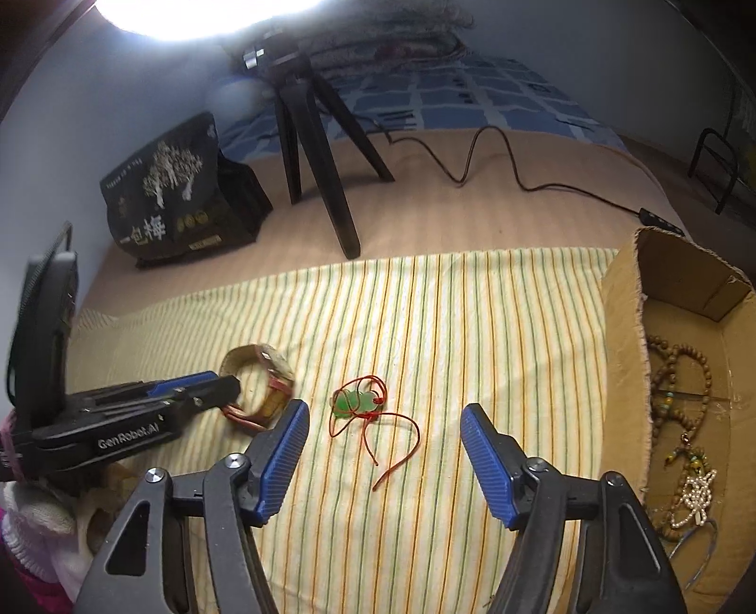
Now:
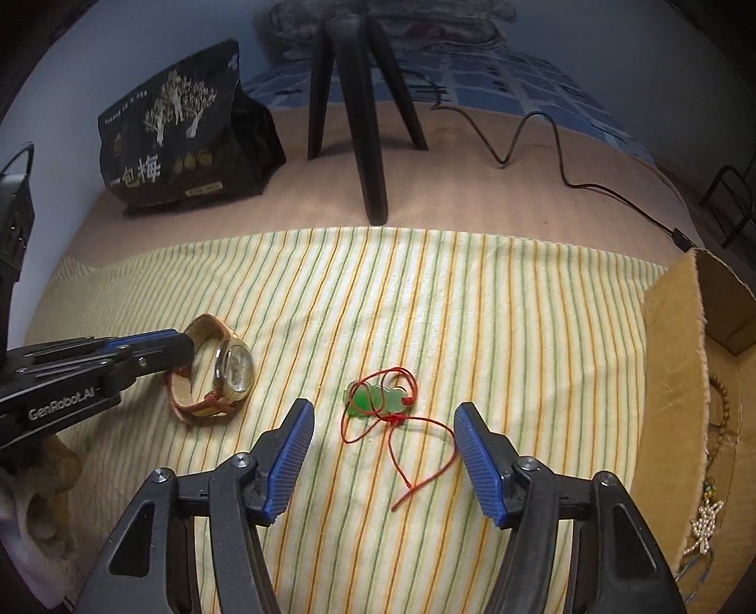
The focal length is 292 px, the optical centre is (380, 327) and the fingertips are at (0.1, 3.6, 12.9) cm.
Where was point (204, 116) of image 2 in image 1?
[195, 180]
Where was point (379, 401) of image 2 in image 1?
[356, 402]
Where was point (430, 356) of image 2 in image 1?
[395, 364]
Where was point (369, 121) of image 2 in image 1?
[329, 172]
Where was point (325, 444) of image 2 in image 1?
[319, 441]
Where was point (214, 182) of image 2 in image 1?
[213, 236]
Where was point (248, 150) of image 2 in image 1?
[237, 206]
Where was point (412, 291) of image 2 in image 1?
[380, 312]
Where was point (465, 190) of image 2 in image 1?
[426, 214]
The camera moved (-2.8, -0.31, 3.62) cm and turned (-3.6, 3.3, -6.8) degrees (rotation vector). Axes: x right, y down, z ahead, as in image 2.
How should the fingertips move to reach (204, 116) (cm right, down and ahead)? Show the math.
Same point in image 1: (195, 180)
Lens distortion: too large to triangulate
Depth by eye ~ 16.1 cm
Right of the camera ~ -14.8 cm
Down from the camera ~ -17.7 cm
From the fingertips = (right, down, depth) - fingertips = (-14.8, -17.7, 16.1) - (0.1, 3.6, 12.9) = (-14.9, -21.3, 3.2) cm
Is that point where the fingertips would close? no
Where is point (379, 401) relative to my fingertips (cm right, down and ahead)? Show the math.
Same point in image 1: (356, 402)
Lens distortion: small
With the camera's turn undone = (356, 402) rotated by (3.6, -3.3, 6.8) degrees = (332, 379)
Disparity in x = 332 - 379 = -47 px
Pixels from centre = 332 - 380 = -48 px
Depth = (focal length * move right - pixels from centre * move ahead) / disparity = (292 * (-2.8) - (-48) * 3.62) / (-47) = (-817.6 - (-173.76)) / (-47) = -643.84 / (-47) = 13.7 cm
Right of the camera = (x - centre x) * depth / focal length = (379 - 380) * 13.7 / 292 = 0.0 cm
Down from the camera = (y - centre y) * depth / focal length = (401 - 327) * 13.7 / 292 = 3.5 cm
From the fingertips = (right, down, depth) - fingertips = (0.0, 3.5, 13.7) - (0.1, 3.6, 12.9) = (-0.1, -0.1, 0.8) cm
Is that point where the fingertips would close? maybe
